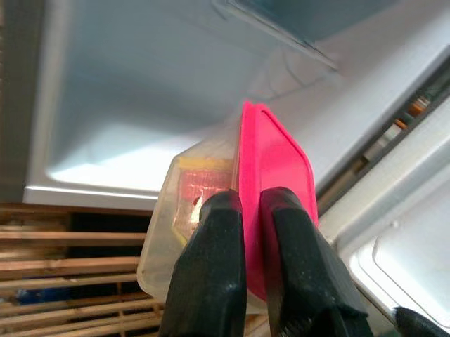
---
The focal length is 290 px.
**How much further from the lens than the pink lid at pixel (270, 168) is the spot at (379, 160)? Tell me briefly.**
The spot at (379, 160) is 22.4 cm farther back.

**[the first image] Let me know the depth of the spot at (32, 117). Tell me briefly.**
Somewhere near 19.4 cm.

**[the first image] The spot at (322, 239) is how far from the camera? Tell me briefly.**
6.8 cm from the camera.

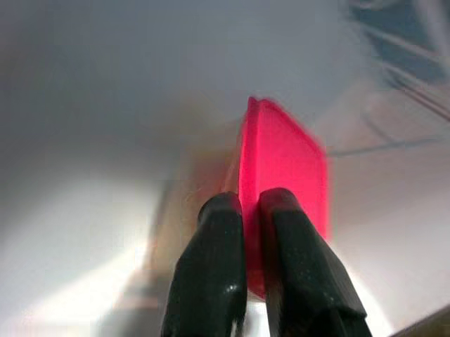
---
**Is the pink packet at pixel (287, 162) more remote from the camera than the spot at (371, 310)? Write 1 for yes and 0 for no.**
0

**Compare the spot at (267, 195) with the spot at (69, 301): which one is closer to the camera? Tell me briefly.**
The spot at (267, 195).

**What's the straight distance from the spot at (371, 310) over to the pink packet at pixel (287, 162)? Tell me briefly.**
They're about 20.2 cm apart.

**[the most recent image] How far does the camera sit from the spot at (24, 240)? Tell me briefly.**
Roughly 12.0 cm from the viewpoint.

